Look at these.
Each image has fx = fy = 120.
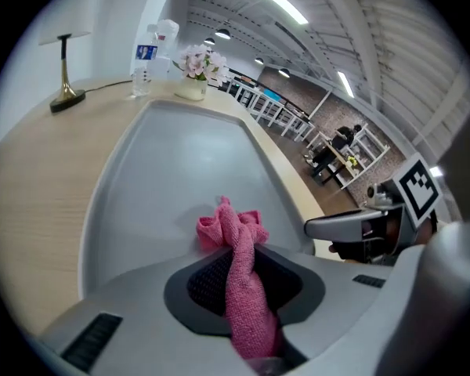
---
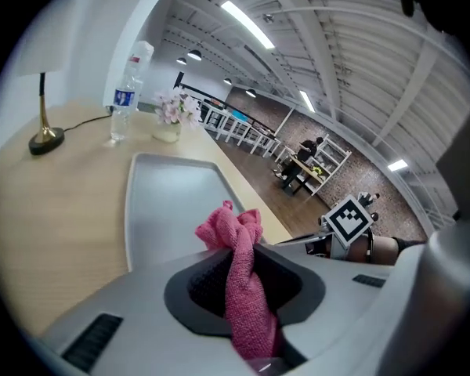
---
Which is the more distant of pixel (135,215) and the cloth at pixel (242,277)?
pixel (135,215)
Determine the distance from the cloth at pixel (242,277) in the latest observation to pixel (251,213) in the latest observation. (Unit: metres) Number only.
0.066
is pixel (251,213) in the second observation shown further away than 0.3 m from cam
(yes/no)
no
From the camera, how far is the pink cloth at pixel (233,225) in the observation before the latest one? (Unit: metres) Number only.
0.109
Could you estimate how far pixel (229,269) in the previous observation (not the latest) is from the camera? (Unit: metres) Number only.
0.092
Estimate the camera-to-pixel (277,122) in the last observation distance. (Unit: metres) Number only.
4.816
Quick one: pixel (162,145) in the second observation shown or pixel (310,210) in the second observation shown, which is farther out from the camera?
pixel (310,210) in the second observation shown
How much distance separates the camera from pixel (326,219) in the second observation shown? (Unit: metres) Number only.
0.171
